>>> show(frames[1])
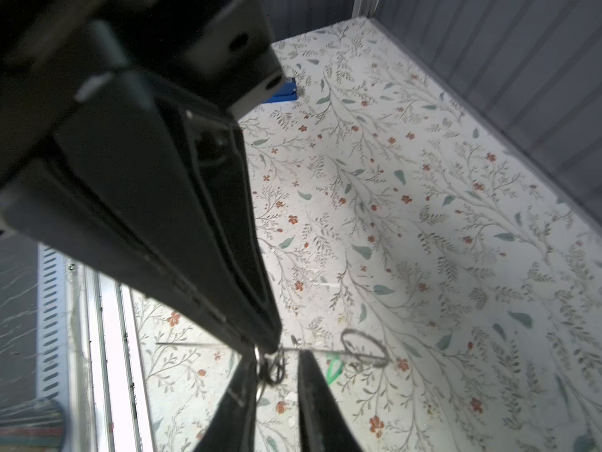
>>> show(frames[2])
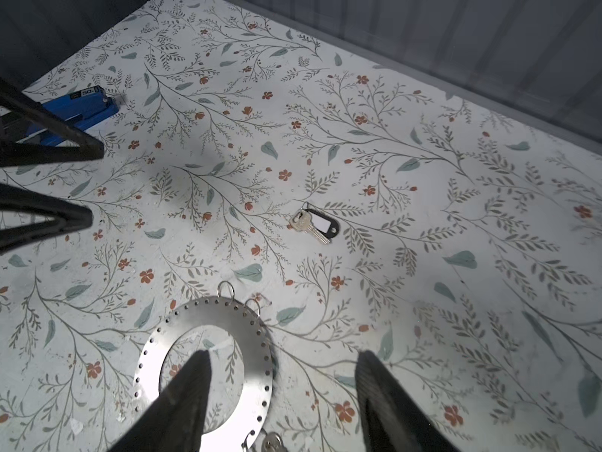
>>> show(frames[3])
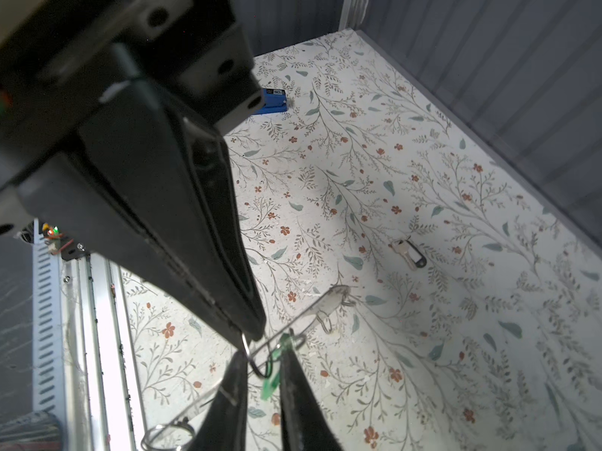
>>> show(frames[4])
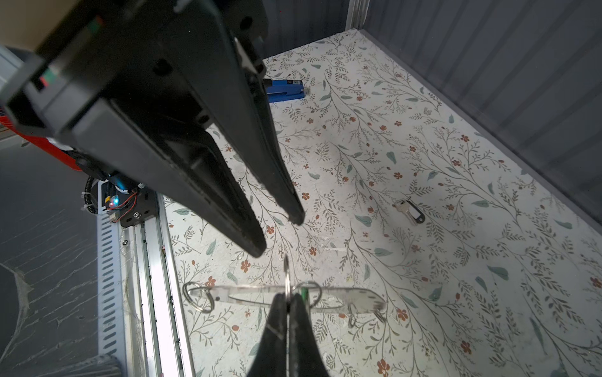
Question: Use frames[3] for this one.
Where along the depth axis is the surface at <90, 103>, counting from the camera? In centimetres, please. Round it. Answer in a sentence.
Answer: The surface at <90, 103> sits 5 cm from the camera.

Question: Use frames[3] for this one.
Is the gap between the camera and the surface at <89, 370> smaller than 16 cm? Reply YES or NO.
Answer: NO

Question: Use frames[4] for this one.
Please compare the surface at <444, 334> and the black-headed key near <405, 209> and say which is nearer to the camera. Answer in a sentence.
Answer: When the surface at <444, 334> and the black-headed key near <405, 209> are compared by distance to the camera, the closer is the surface at <444, 334>.

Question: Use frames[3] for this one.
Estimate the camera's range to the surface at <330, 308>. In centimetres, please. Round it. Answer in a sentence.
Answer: The distance from the camera to the surface at <330, 308> is 38 cm.

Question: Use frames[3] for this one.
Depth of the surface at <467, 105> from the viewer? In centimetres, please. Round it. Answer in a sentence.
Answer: The distance from the camera to the surface at <467, 105> is 60 cm.

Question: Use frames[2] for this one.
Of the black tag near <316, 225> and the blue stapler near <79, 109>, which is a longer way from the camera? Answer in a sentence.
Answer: Of the black tag near <316, 225> and the blue stapler near <79, 109>, the more remote from the camera is the blue stapler.

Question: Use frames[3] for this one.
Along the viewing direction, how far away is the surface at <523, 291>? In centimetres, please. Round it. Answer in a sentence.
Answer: Along the camera's viewing axis, the surface at <523, 291> is 43 cm out.

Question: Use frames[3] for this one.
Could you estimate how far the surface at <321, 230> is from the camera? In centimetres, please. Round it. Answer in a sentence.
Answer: The camera is separated from the surface at <321, 230> by 44 cm.

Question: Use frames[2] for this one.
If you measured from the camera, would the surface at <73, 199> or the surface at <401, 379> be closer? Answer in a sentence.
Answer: Comparing the surface at <73, 199> and the surface at <401, 379>, the smaller distance from the camera belongs to the surface at <401, 379>.

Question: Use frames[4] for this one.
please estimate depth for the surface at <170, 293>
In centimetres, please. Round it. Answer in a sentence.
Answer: The camera is separated from the surface at <170, 293> by 36 cm.

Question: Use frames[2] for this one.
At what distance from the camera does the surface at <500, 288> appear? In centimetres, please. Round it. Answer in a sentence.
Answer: Along the camera's viewing axis, the surface at <500, 288> is 27 cm out.

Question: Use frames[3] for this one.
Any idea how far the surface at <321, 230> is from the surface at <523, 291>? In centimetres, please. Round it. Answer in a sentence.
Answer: The actual distance between the surface at <321, 230> and the surface at <523, 291> is close to 31 cm.

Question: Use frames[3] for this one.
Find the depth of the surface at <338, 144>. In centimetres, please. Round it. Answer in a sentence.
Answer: The distance from the camera to the surface at <338, 144> is 53 cm.

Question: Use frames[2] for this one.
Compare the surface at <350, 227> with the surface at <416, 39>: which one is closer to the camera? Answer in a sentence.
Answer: Measured from the camera, the closer of the surface at <350, 227> and the surface at <416, 39> is the surface at <350, 227>.

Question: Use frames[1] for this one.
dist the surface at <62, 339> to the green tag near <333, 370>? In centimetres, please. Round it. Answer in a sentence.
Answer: From the surface at <62, 339> to the green tag near <333, 370> it is 37 cm.

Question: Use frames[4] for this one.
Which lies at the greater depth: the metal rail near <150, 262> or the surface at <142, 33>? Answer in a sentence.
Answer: Between the metal rail near <150, 262> and the surface at <142, 33>, the object deeper in the scene is the metal rail near <150, 262>.

